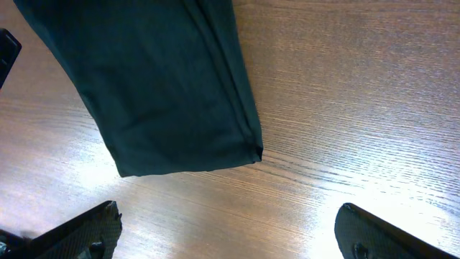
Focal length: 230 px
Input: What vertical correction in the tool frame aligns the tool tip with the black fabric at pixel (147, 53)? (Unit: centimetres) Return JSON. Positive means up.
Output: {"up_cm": 4.1}
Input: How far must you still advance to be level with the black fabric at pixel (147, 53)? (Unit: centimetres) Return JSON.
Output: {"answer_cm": 18.3}
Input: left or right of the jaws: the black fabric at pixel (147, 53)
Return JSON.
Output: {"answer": "left"}
